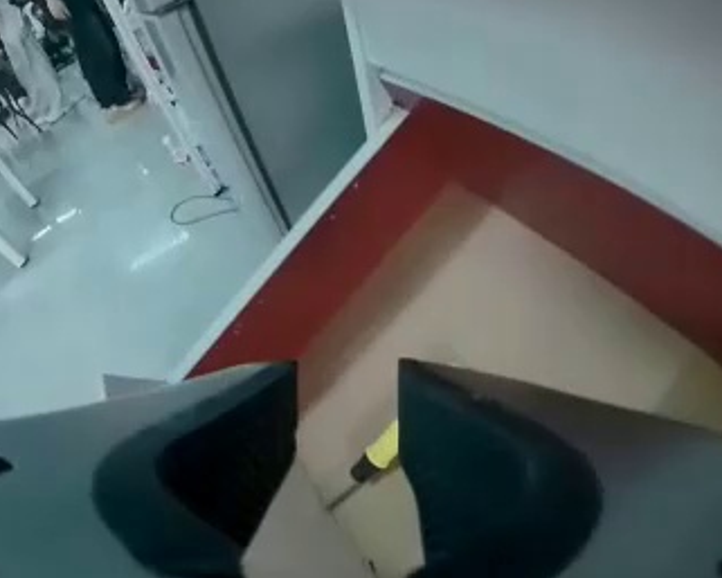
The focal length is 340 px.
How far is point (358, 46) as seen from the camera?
17.2cm

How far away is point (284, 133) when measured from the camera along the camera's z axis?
57.5 cm

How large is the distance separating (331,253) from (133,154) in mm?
1753

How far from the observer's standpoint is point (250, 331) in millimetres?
250

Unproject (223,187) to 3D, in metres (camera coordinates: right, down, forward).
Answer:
(-0.510, -0.359, 1.161)

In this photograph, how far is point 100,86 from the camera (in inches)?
59.57

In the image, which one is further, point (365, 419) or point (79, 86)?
point (79, 86)

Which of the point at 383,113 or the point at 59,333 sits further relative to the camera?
the point at 59,333

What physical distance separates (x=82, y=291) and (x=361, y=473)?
1233mm

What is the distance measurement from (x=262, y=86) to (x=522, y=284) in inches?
19.51

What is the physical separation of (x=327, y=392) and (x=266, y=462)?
22.5 centimetres

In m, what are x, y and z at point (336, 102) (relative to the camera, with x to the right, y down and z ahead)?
(-0.047, -0.361, 0.593)

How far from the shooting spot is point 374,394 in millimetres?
298

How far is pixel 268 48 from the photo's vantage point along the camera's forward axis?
1.448 ft

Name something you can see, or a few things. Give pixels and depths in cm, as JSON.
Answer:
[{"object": "yellow-handled screwdriver", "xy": [378, 455], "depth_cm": 26.4}]

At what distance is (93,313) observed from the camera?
3.163 ft

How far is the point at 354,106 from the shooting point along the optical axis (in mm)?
626

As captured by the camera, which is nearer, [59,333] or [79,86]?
[59,333]
